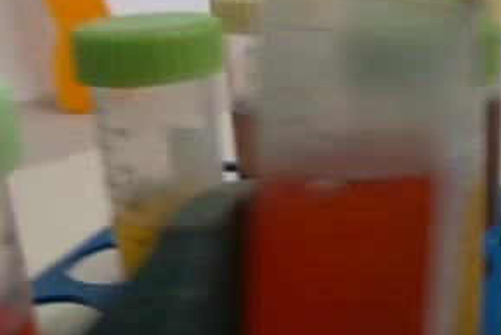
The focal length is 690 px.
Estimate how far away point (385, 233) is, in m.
0.081
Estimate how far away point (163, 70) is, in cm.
15.0
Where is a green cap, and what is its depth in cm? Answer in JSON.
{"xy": [162, 47], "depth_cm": 14.8}
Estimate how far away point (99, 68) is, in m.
0.149
